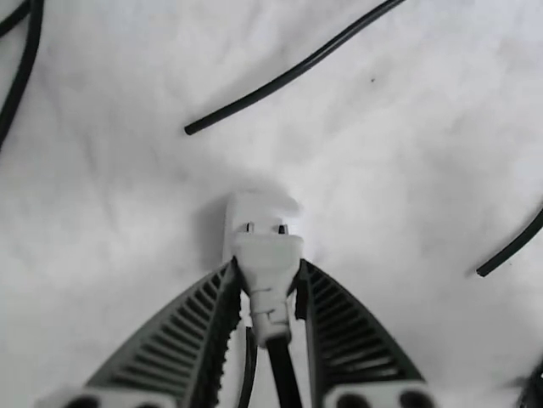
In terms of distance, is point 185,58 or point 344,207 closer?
point 185,58

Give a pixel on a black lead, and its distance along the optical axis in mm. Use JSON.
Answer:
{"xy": [284, 382], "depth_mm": 96}

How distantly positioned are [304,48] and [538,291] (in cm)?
17.5

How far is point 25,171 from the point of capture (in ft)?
0.503

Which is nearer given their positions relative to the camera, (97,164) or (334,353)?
(334,353)

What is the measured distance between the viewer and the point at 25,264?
16.1 centimetres

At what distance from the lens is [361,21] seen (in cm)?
15.7

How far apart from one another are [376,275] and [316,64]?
0.334 feet

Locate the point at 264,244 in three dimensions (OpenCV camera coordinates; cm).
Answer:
(-0.2, 1.3, 12.2)

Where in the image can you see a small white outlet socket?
(254, 208)

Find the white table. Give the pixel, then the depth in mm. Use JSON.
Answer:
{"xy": [102, 212], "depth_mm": 161}

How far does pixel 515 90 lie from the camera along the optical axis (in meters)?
0.178

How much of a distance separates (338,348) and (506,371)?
0.177m

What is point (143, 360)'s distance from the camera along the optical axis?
0.085m

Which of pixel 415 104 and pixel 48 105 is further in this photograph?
pixel 415 104

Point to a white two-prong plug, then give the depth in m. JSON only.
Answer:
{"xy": [267, 251], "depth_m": 0.121}

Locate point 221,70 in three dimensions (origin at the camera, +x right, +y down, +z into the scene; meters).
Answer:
(-0.020, -0.055, 0.156)

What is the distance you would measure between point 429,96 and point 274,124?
0.233 ft

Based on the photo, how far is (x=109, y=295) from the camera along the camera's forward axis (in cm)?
16.9

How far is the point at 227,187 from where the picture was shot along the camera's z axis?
6.56 inches

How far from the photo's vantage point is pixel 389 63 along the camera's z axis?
0.166m
